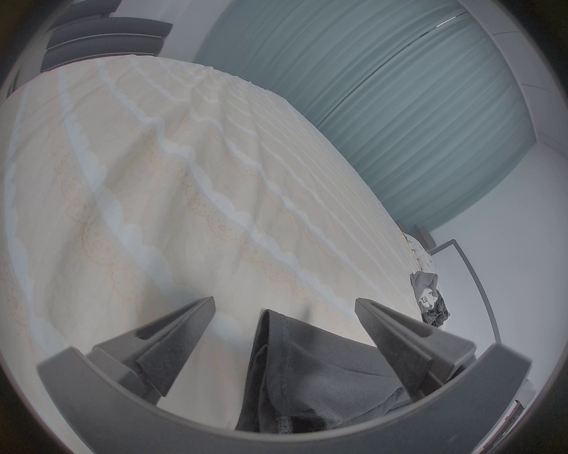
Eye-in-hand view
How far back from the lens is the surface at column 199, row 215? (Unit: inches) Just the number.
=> 3.9
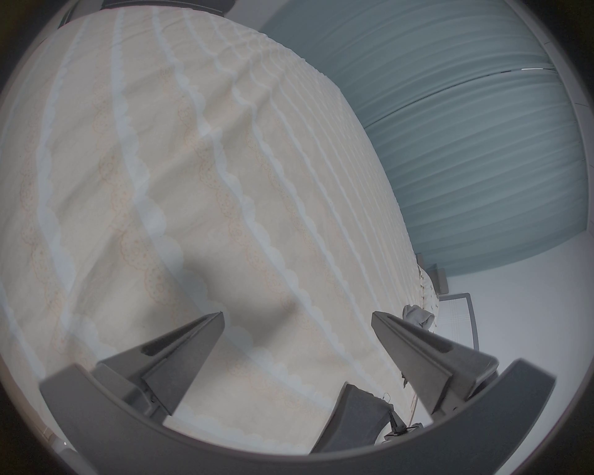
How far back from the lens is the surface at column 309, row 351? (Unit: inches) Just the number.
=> 6.3
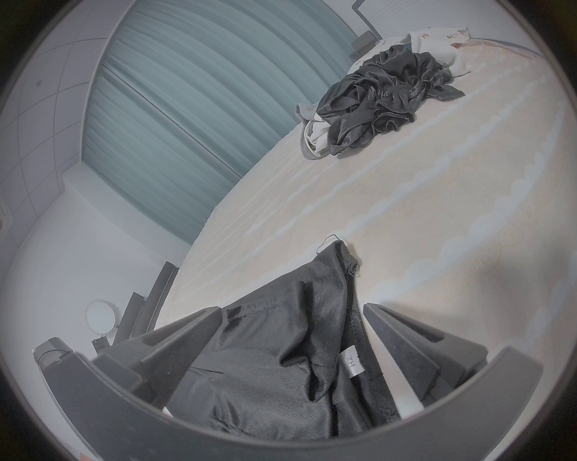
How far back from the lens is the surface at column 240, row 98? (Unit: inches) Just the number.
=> 41.8
